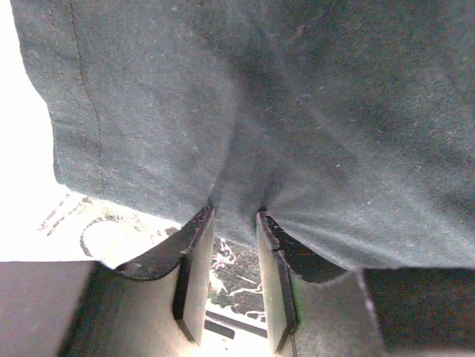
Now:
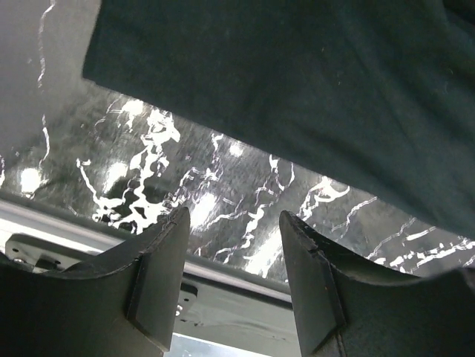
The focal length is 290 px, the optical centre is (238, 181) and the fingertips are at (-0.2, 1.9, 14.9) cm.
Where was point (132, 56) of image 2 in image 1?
[96, 171]
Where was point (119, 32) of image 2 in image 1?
[76, 148]
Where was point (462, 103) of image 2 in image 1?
out of view
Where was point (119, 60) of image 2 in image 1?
[85, 175]
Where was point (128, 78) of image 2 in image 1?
[99, 189]
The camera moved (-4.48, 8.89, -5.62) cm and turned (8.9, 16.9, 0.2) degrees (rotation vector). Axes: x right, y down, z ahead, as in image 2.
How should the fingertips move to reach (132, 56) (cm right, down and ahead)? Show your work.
In image 1: (96, 171)
Lens distortion: small
Corrected for the turn = (96, 171) rotated by (-8.9, -16.9, -0.2) degrees = (-34, 220)
Parallax in x = -34 − 132 = -166 px
Pixels from centre = -34 − 238 = -272 px
Depth = (focal length × move right − pixels from centre × move ahead) ÷ parallax = (290 × (-4.48) − (-272) × (-5.62)) ÷ (-166) = (-1299.2 − 1528.64) ÷ (-166) = -2827.84 ÷ (-166) = 17.0 cm
Right of the camera = (x − centre x) × depth ÷ focal length = (132 − 238) × 17.0 ÷ 290 = -6.2 cm
Down from the camera = (y − centre y) × depth ÷ focal length = (56 − 181) × 17.0 ÷ 290 = -7.3 cm
Offset = (right, down, depth) − fingertips = (-6.2, -7.3, 17.0) − (-0.2, 1.9, 14.9) = (-6.0, -9.2, 2.1) cm
Between the fingers? no
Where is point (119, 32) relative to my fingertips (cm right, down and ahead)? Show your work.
In image 1: (76, 148)
Lens distortion: small
Corrected for the turn = (76, 148) rotated by (-8.9, -16.9, -0.2) degrees = (-62, 192)
Parallax in x = -62 − 119 = -181 px
Pixels from centre = -62 − 238 = -300 px
Depth = (focal length × move right − pixels from centre × move ahead) ÷ parallax = (290 × (-4.48) − (-300) × (-5.62)) ÷ (-181) = (-1299.2 − 1686) ÷ (-181) = -2985.2 ÷ (-181) = 16.5 cm
Right of the camera = (x − centre x) × depth ÷ focal length = (119 − 238) × 16.5 ÷ 290 = -6.8 cm
Down from the camera = (y − centre y) × depth ÷ focal length = (32 − 181) × 16.5 ÷ 290 = -8.5 cm
Offset = (right, down, depth) − fingertips = (-6.8, -8.5, 16.5) − (-0.2, 1.9, 14.9) = (-6.6, -10.4, 1.6) cm
Between the fingers? no
